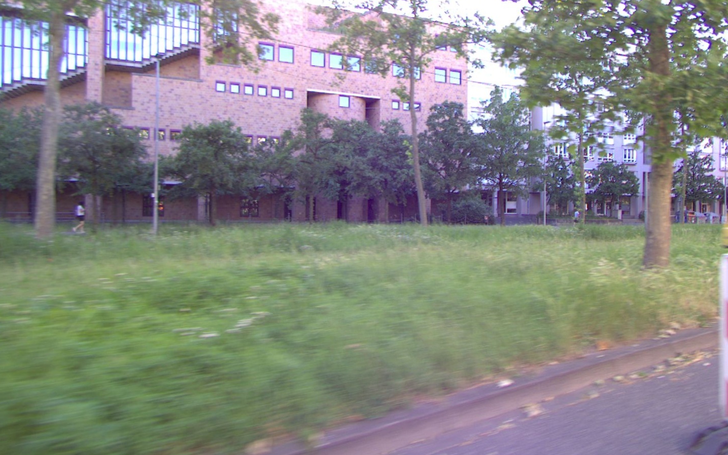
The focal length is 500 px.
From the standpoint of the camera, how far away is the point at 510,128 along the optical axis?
124ft

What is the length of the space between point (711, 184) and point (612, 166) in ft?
55.0

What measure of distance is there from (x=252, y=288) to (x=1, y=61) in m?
46.3

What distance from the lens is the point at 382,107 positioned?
49753 mm

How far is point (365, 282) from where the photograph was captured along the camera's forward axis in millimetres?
6338

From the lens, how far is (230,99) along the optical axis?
44918 millimetres

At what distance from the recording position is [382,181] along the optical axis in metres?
35.2

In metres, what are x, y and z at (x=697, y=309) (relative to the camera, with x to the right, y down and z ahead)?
(4.17, 0.99, 6.01)

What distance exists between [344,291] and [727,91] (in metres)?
6.41

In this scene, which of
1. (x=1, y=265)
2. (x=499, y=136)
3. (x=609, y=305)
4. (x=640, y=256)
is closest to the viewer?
(x=609, y=305)

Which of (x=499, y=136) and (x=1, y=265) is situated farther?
(x=499, y=136)

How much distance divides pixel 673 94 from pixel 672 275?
96.7 inches

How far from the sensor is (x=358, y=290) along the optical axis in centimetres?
564

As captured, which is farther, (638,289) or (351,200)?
(351,200)

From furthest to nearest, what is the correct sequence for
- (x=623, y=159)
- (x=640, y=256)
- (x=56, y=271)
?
(x=623, y=159) > (x=56, y=271) > (x=640, y=256)

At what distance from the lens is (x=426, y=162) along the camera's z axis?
118 feet

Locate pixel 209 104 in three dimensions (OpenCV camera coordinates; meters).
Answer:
(-13.46, -10.38, 44.34)

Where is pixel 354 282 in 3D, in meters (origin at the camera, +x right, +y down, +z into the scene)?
(-0.10, 0.66, 6.31)

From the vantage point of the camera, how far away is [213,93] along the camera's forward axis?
4445cm

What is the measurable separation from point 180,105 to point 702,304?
4389 cm

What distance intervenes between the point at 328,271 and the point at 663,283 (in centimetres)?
458

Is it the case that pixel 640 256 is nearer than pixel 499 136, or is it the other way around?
pixel 640 256

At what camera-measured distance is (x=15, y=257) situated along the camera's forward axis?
11.2 meters
